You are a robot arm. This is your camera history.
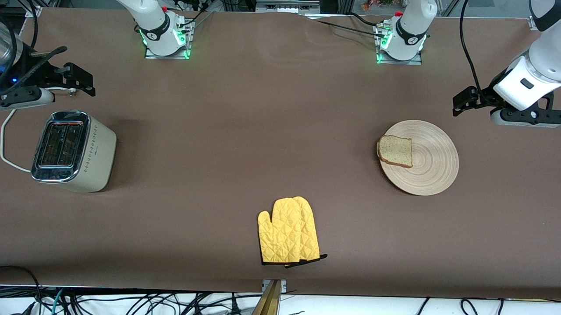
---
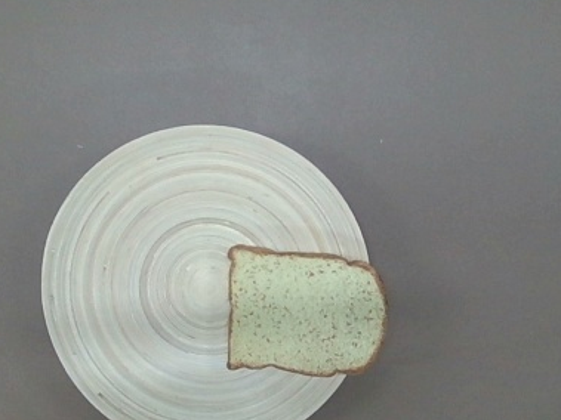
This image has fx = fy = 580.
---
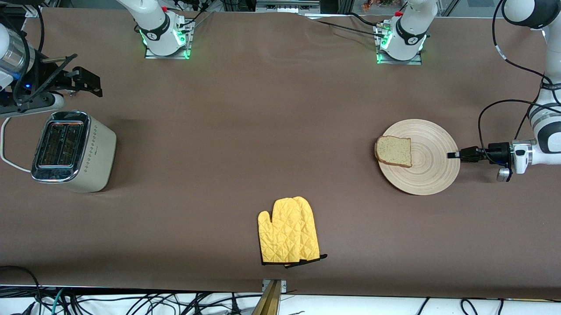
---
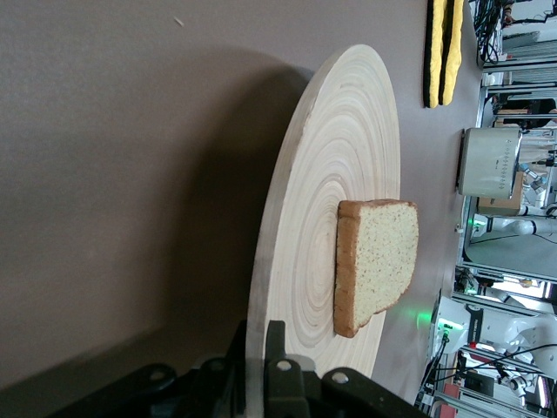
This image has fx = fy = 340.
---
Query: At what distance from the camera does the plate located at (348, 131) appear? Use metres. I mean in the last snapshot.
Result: 0.244
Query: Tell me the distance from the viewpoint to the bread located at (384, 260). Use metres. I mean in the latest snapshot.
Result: 0.309
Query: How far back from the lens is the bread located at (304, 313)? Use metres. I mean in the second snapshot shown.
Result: 0.507
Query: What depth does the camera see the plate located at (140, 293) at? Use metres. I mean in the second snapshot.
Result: 0.532
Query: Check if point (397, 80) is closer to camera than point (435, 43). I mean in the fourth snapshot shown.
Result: yep
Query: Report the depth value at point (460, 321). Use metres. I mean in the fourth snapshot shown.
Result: 1.135
